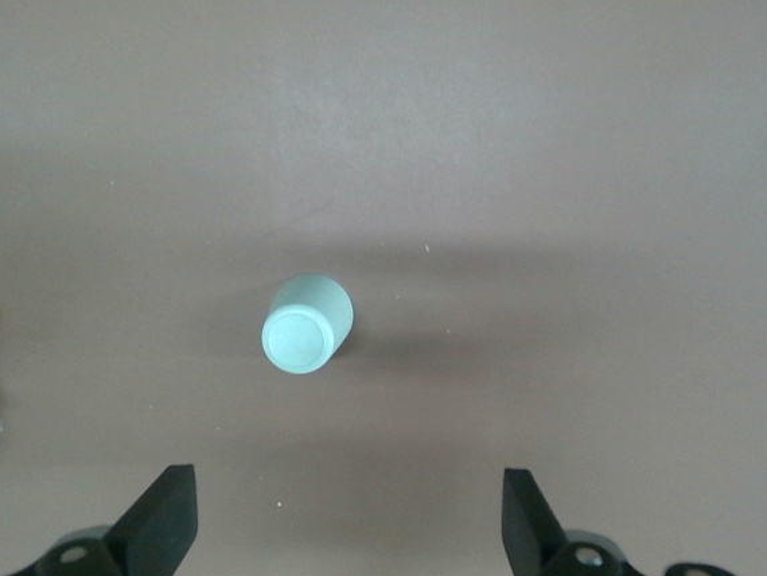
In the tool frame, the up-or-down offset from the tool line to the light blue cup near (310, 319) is 1 centimetre up.
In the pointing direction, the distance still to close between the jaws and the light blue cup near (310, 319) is 23 centimetres.
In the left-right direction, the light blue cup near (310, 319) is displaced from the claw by 5 centimetres left.
